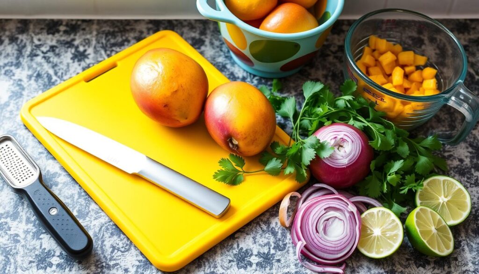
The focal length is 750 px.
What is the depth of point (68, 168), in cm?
89.0
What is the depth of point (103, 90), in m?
0.954
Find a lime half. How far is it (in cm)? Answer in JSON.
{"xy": [445, 198], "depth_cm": 87.2}
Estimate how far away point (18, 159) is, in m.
0.867
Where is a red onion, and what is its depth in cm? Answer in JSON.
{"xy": [343, 156], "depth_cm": 85.5}
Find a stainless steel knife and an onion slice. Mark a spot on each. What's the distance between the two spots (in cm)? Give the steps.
Stainless steel knife: pixel (138, 165), depth ≈ 87.6 cm
Onion slice: pixel (285, 210), depth ≈ 85.6 cm
Gap in the image plane ≈ 17.7 cm
Depth gap = 87.6 − 85.6 = 2.0 cm
Straight-line distance = √(gap in the image plane² + depth gap²) = √(17.7² + 2.0²) = 17.8 cm
